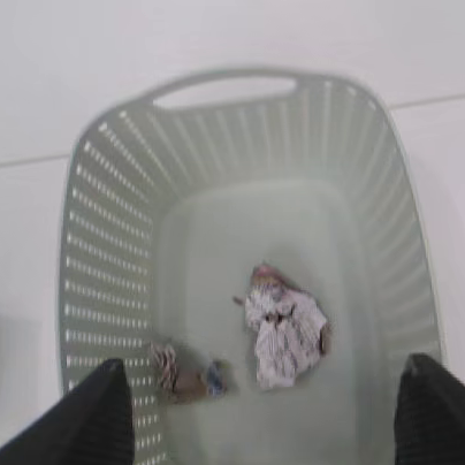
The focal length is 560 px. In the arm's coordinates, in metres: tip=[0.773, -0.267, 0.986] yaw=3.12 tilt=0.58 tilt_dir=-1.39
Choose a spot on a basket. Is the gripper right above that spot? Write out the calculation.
Basket: pixel (188, 195)
Going straight down, the gripper lands at: (297, 349)
Gap right in the picture ~ -0.065 m
Gap up in the picture ~ 0.092 m
Picture right, in the arm's axes = (cos(yaw), sin(yaw)) = (cos(3.12), sin(3.12)) = (-1.000, 0.022)
Picture up, in the arm's axes = (-sin(yaw), cos(yaw)) = (-0.022, -1.000)
Move = gap right * picture right + gap up * picture up = -0.065 * (-1.000, 0.022) + 0.092 * (-0.022, -1.000) = (0.063, -0.093) m
Target = tip + move = (0.773, -0.267) + (0.063, -0.093) = (0.836, -0.360) m
Length of the move = sqrt(0.063**2 + (-0.093)**2) = 0.112 m
Lined up (within 0.02 m)? 0.112 >= 0.02, so no
